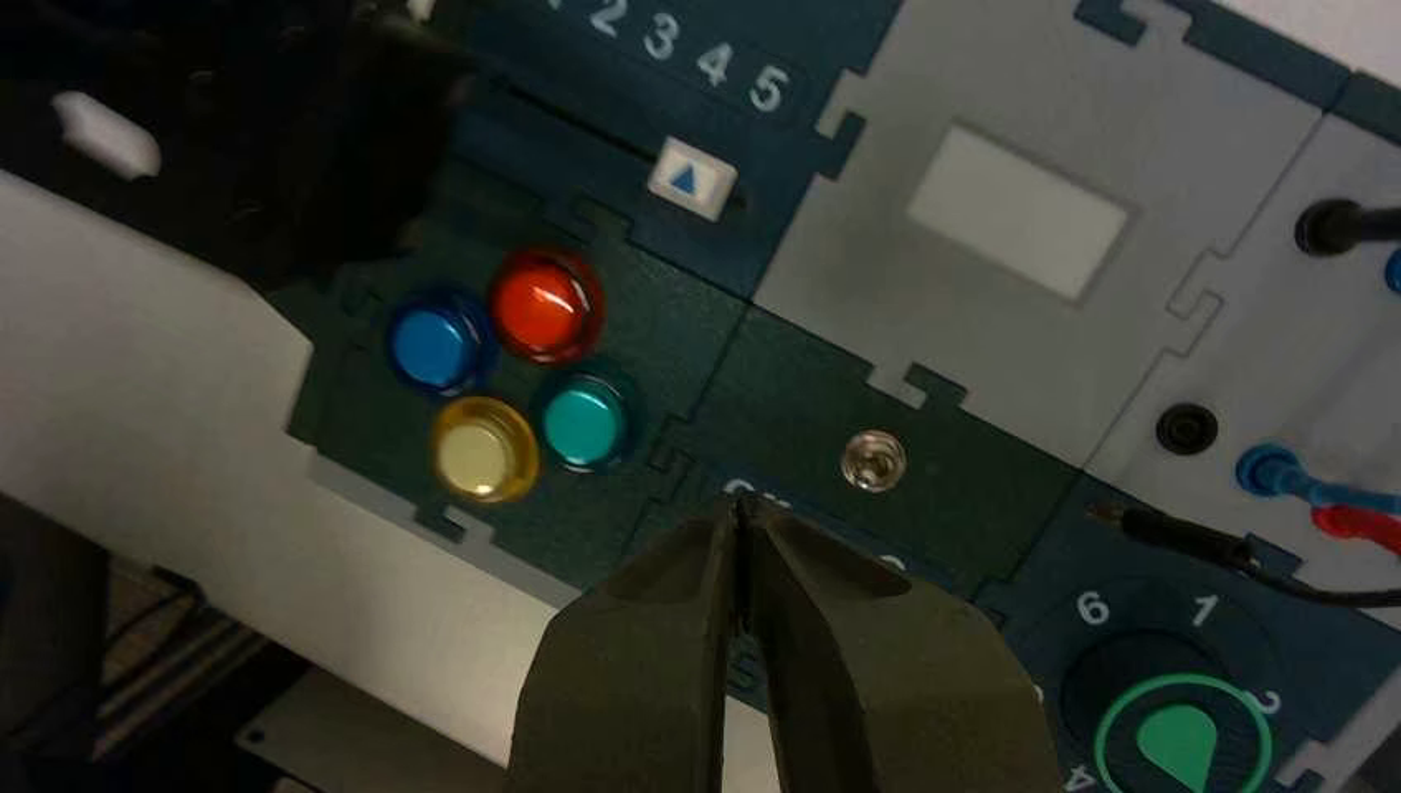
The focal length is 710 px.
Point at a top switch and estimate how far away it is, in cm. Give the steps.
Position in the image: (874, 463)
Edges: (845, 449), (905, 472)
Size in pixels = sqrt((905 - 845)^2 + (472 - 449)^2) = 64 px
Real size ≈ 1.8 cm
Distance from the camera = focal length * real size / size in pixels = 710 * 1.8 / 64 = 20.0 cm
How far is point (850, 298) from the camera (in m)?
0.189
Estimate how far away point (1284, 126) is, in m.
0.168
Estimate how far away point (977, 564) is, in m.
0.200
